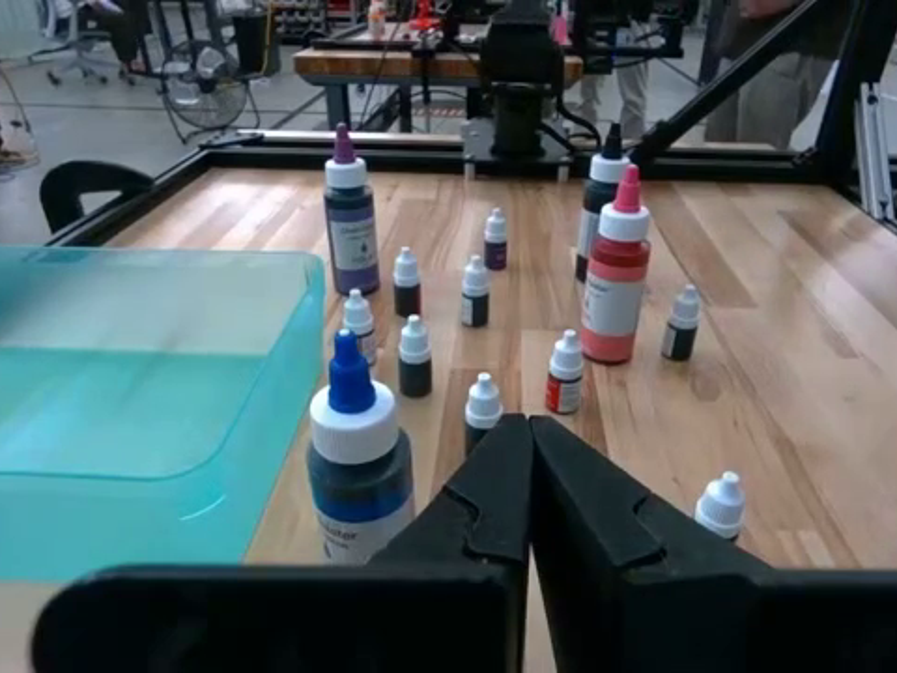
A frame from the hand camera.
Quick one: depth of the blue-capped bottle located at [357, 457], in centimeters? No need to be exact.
18 centimeters
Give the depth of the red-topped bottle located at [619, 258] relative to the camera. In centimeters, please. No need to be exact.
35 centimeters
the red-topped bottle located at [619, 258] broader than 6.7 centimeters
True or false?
False
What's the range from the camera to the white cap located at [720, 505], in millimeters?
235 millimeters
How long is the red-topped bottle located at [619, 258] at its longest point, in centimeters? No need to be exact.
12 centimeters
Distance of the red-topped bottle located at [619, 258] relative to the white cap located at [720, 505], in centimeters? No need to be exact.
16 centimeters
